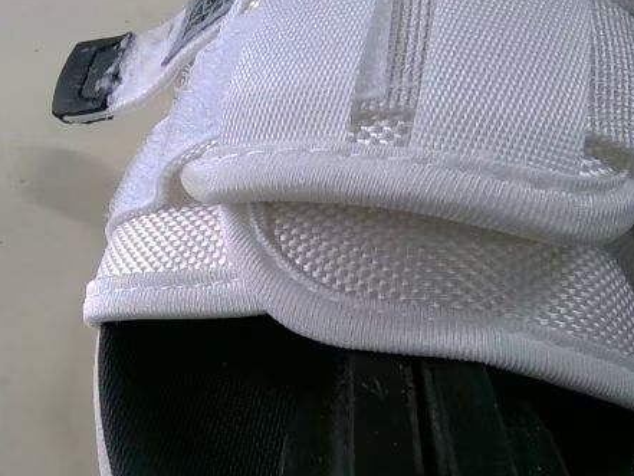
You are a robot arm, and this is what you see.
Tell me how far into the scene point (2,393) sits, measured from the camera. No need to be exact. Don't use digits.
=> Ten centimetres
Estimate the distance from the camera to point (9,468). No need to be exact. Don't use digits.
=> Nine centimetres
Find the depth of the folded white straps @ (430,200). No need to be exact. Don't use digits.
=> Seven centimetres
Which sits closer to the camera, point (298,433) or point (66,463), in this frame?
=> Point (298,433)
I want to know how far point (446,272) is from the camera. No need to be exact. Don't use digits.
=> Seven centimetres
the depth at point (531,75)? No need to be exact. Don't use digits.
=> Seven centimetres
